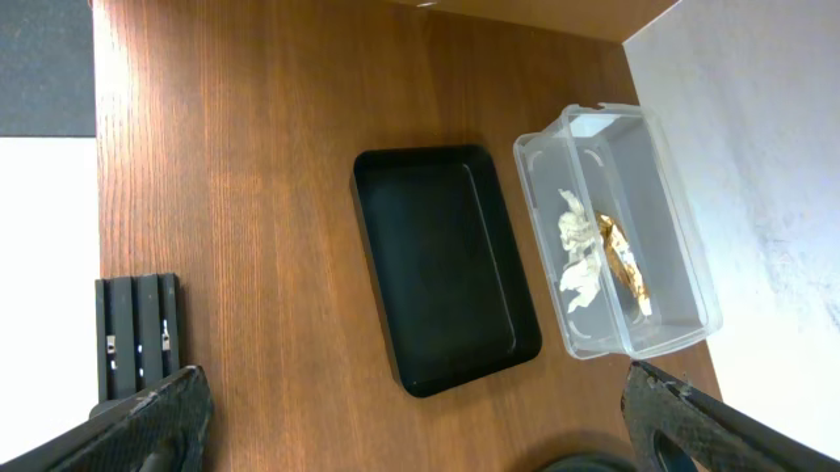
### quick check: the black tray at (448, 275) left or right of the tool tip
Right.

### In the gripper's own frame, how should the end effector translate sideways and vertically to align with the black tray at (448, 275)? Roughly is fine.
3 cm to the right and 20 cm down.

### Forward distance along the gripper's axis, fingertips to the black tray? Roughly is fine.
Approximately 37 cm.

